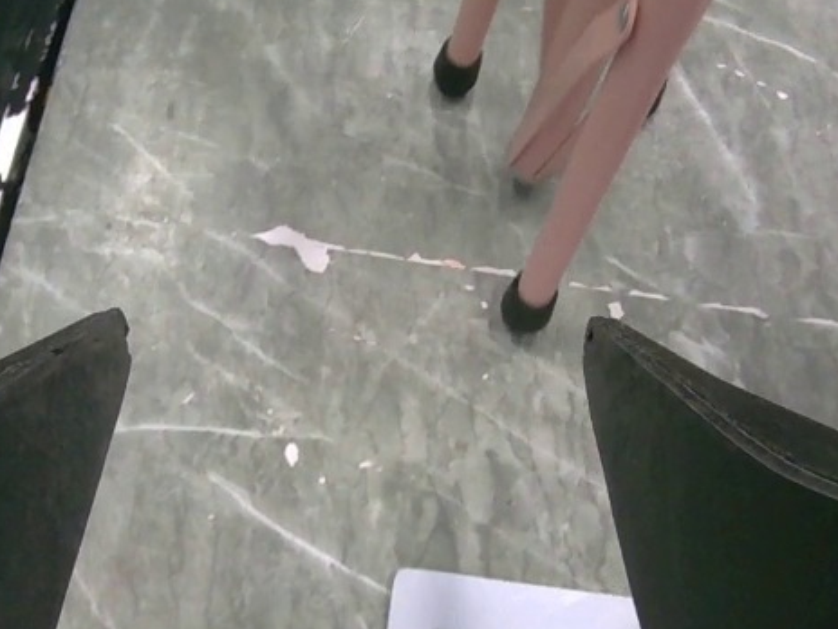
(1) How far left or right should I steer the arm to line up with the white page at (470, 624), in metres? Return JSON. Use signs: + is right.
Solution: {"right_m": 0.039}
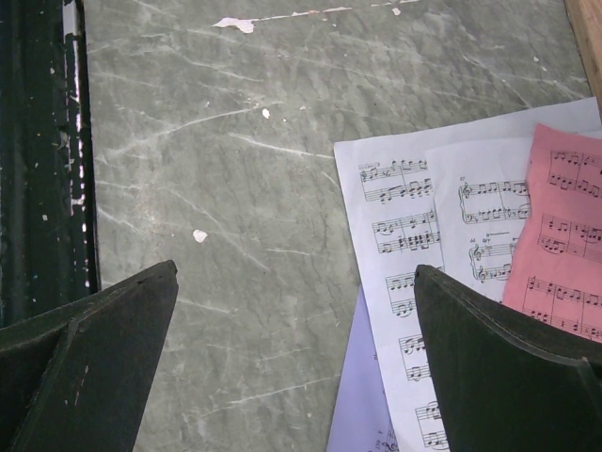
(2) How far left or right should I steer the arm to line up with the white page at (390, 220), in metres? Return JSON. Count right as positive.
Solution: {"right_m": 0.066}
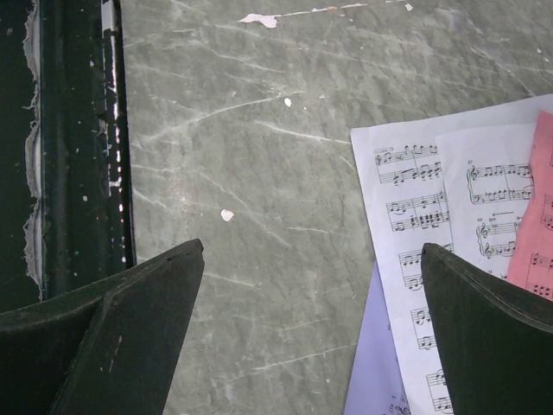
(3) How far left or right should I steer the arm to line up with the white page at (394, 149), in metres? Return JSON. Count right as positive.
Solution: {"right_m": 0.063}
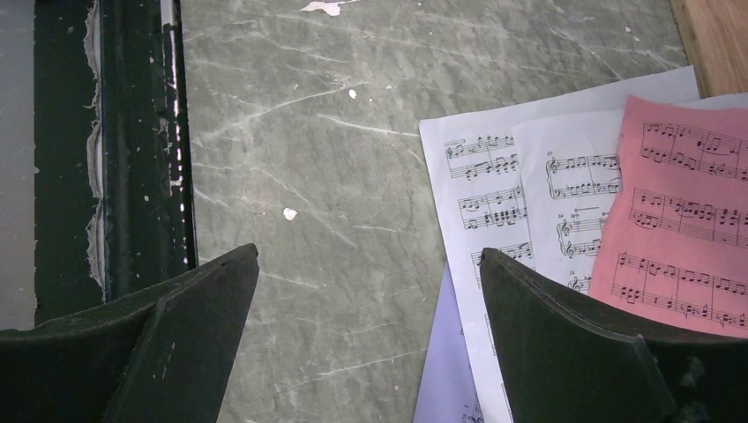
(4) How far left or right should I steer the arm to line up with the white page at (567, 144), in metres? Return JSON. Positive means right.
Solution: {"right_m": 0.143}
